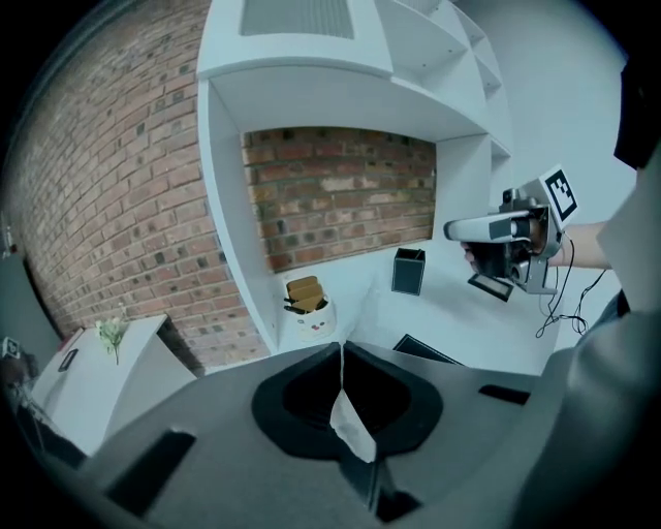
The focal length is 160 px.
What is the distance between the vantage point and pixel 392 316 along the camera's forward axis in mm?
377

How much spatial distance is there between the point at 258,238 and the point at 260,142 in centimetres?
29.4

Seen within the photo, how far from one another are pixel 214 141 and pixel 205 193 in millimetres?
323

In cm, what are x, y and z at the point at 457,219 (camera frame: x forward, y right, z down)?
(48.7, 46.1, -17.1)

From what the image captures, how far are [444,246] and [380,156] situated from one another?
44.2cm

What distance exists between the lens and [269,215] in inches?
18.33

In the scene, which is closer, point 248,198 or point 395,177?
point 248,198

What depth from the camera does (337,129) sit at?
41.7cm

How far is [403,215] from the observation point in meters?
0.62

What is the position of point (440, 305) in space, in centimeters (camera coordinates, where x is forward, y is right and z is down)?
(38.5, 30.0, 11.5)

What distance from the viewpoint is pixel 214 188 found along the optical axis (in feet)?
0.54

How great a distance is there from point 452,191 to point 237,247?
2.257 ft

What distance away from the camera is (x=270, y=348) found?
294 millimetres

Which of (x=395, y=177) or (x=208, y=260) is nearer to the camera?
(x=208, y=260)

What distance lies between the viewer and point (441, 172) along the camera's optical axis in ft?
1.59

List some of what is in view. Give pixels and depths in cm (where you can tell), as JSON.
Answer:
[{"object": "box", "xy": [430, 351], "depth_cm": 17.9}, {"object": "white tissue", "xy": [351, 425]}]

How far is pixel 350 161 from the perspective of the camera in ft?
1.56

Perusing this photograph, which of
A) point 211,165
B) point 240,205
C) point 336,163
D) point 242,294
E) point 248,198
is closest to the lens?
point 211,165
